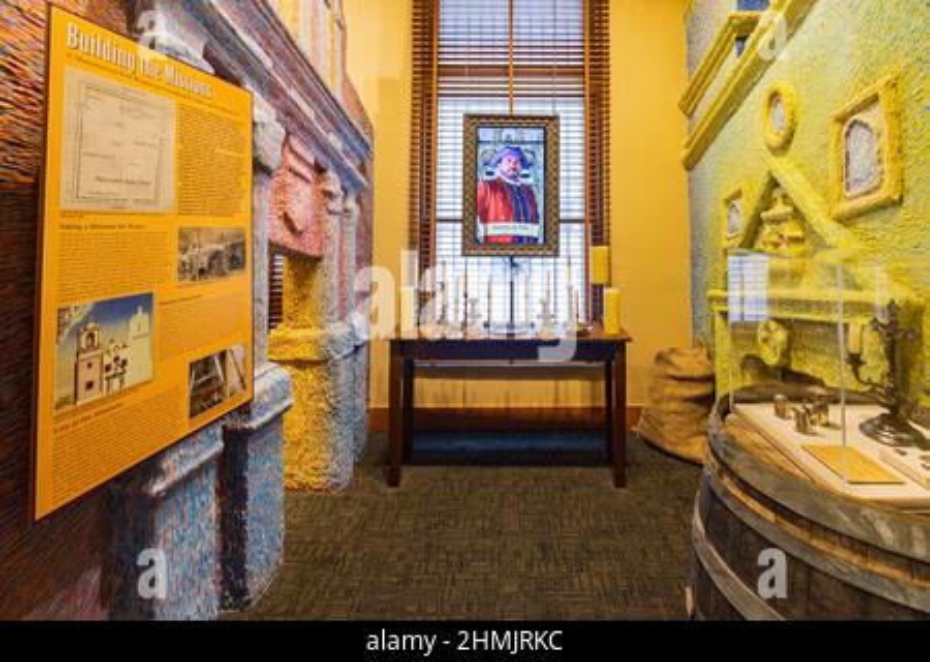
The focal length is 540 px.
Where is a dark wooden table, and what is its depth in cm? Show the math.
Pixel: (505, 354)
Edges: (391, 383), (625, 381)
Size in the image = √((625 - 391)² + (383 - 381)²) = 234 px
Actual size ≈ 119.1 cm
Distance = focal length · actual size / size in the image = 540 · 119.1 / 234 = 274.8 cm
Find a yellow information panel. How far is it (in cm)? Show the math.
Pixel: (139, 259)
Edges: (118, 474), (151, 52)
Size in the image = √((151 - 118)² + (474 - 52)²) = 423 px
Actual size ≈ 104.9 cm
Distance = focal length · actual size / size in the image = 540 · 104.9 / 423 = 133.9 cm
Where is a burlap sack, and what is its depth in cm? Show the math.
Pixel: (678, 404)
Edges: (674, 454), (685, 350)
Size in the image = √((685 - 674)² + (454 - 350)²) = 105 px
Actual size ≈ 60.0 cm
Distance = focal length · actual size / size in the image = 540 · 60.0 / 105 = 308.6 cm
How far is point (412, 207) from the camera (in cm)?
373.1
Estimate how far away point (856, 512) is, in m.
1.087
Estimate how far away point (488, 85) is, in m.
3.761
